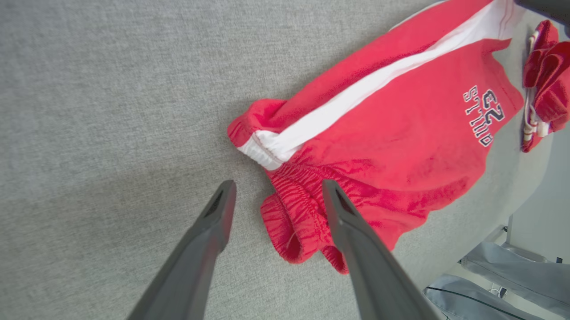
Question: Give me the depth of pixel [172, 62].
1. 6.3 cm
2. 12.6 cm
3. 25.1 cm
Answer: 2

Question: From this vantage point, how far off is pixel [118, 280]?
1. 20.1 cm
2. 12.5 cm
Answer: 2

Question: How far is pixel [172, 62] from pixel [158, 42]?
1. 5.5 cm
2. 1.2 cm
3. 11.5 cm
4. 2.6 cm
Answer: 2

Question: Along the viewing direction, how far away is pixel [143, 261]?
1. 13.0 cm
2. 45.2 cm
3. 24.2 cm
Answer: 1

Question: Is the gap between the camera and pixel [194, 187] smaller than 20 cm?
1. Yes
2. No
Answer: 1

